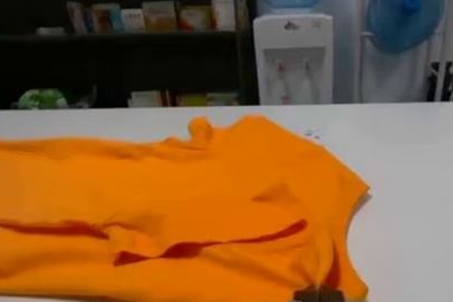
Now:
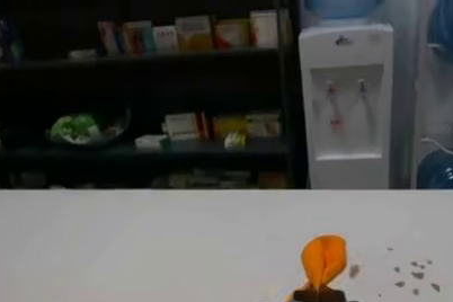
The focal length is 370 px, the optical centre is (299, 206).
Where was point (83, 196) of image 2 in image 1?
[77, 112]
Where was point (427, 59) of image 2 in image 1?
[363, 46]
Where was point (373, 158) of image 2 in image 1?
hidden
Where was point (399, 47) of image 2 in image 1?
[342, 38]
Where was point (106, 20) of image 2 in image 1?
[76, 2]
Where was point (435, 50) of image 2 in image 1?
[370, 39]
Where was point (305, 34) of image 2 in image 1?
[259, 19]
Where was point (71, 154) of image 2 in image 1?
hidden
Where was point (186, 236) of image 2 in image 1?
[159, 126]
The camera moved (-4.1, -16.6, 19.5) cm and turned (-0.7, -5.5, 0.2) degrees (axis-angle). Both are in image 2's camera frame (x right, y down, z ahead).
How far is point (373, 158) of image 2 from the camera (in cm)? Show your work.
Match in image 1: hidden, so can't triangulate
Depth: about 136.5 cm
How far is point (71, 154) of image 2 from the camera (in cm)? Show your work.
Match in image 1: hidden, so can't triangulate
Depth: about 162.0 cm
